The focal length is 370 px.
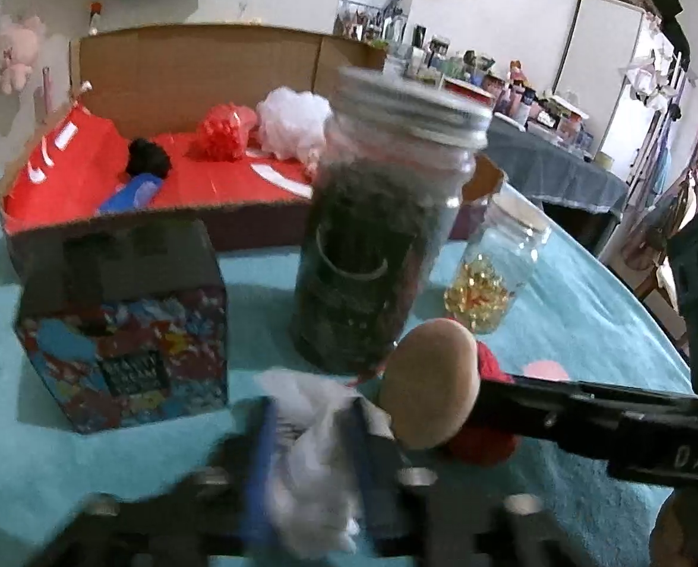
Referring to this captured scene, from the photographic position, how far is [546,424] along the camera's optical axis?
0.341ft

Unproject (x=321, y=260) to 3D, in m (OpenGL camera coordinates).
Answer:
(-0.010, 0.009, -0.138)

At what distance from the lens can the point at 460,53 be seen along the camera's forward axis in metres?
1.301

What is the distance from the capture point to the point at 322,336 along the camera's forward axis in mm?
156

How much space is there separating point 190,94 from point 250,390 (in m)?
0.358

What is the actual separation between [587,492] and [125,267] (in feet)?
0.754

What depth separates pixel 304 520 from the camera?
0.095 meters

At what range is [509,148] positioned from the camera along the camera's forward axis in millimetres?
863

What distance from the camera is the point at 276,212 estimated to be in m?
0.202

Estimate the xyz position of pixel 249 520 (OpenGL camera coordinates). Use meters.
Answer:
(-0.019, -0.048, -0.060)

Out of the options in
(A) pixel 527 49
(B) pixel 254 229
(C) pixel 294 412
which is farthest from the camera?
(A) pixel 527 49

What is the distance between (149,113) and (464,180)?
0.376 meters

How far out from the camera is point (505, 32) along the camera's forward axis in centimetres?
129.8

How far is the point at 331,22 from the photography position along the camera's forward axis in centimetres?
105.8

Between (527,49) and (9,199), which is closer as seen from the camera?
(9,199)

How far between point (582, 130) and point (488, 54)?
557 millimetres

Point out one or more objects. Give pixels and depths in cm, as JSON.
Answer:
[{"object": "patterned tin box", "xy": [132, 344], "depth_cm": 9.5}, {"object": "red-lined cardboard box", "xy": [192, 65], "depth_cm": 32.5}, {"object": "tall dark jar", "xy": [370, 261], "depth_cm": 12.9}, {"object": "white fluffy toy", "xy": [316, 475], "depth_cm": 10.1}]

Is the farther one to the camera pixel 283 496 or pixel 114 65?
pixel 114 65
